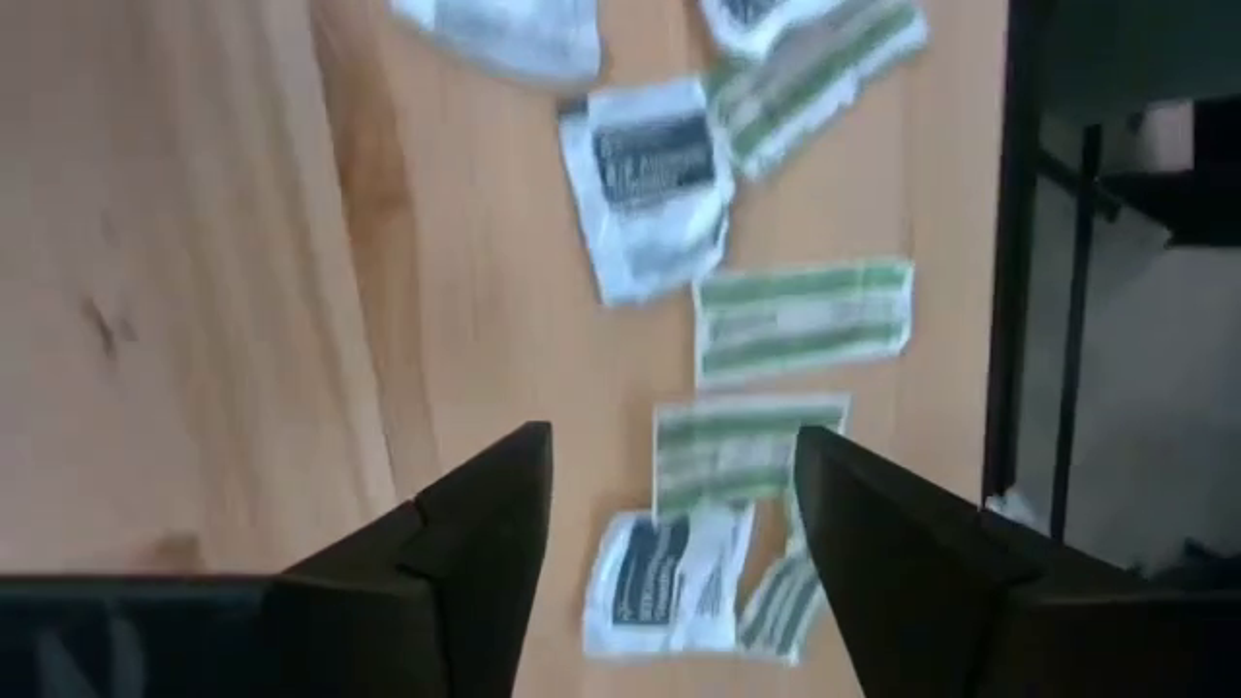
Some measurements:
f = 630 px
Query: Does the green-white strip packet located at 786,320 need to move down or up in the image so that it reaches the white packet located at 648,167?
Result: up
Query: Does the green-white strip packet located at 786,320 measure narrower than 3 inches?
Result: Yes.
